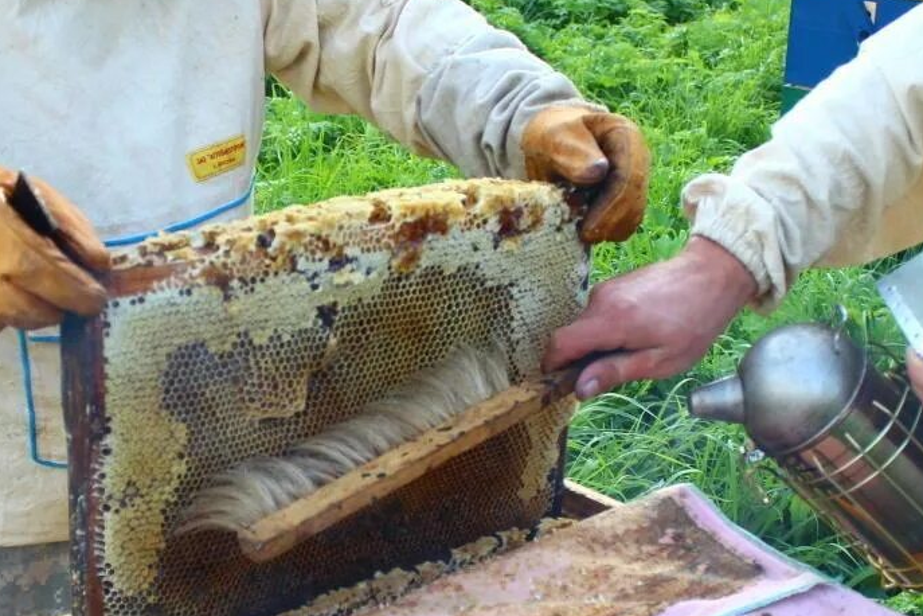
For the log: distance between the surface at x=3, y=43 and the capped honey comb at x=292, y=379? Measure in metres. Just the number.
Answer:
0.430
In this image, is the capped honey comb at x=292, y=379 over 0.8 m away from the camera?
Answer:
yes
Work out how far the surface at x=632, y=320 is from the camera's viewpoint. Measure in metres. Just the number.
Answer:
1.650
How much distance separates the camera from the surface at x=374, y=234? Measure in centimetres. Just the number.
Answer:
144.9
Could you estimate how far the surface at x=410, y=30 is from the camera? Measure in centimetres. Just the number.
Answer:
185.6
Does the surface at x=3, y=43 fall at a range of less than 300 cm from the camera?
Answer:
yes
